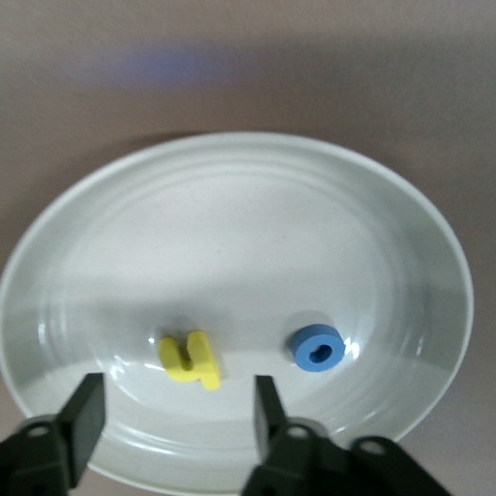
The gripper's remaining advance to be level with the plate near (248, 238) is 0.009m.
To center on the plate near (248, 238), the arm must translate right.
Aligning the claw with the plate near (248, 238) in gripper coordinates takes 0.028m right and 0.064m up.
